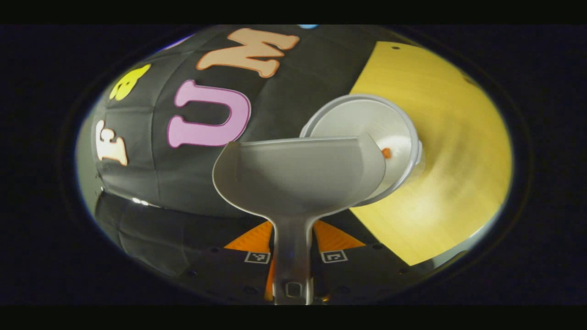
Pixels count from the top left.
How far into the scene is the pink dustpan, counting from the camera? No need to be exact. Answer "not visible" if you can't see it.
not visible

Is the surface at column 278, row 162 more in the foreground than the surface at column 226, row 257?
no

